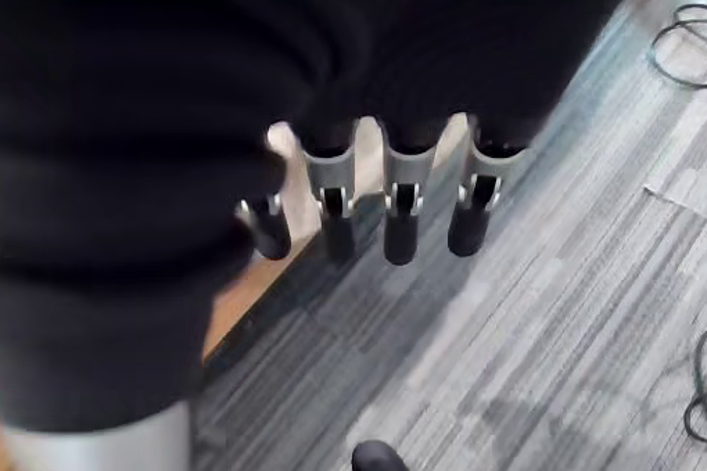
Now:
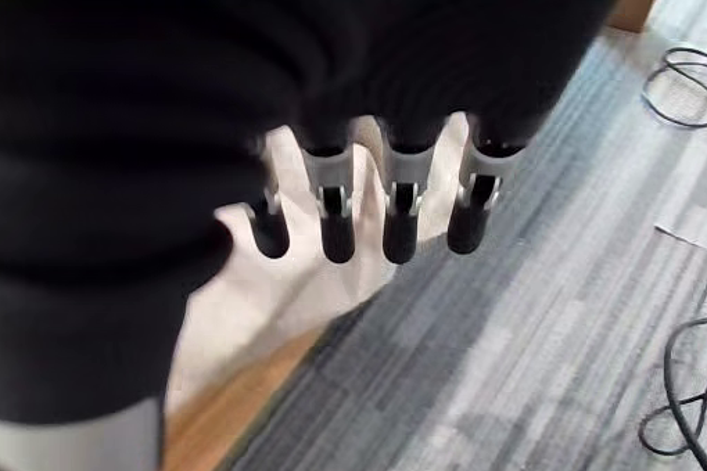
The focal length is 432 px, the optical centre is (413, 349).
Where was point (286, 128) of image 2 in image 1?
on the gripper
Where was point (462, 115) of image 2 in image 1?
on the gripper
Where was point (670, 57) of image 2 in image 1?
on the gripper
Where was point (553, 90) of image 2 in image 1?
on the gripper
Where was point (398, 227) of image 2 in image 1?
on the gripper
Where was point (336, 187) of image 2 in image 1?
on the gripper
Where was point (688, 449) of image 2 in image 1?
on the gripper
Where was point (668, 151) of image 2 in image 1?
on the gripper
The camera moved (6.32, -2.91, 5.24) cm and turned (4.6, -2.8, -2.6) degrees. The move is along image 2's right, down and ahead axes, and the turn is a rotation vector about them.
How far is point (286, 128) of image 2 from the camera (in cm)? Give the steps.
Match in image 1: it moves with the camera, so can't triangulate
Depth by eye: about 9.2 cm
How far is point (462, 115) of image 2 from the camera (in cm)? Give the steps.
Match in image 1: it moves with the camera, so can't triangulate
Depth by eye: about 7.6 cm
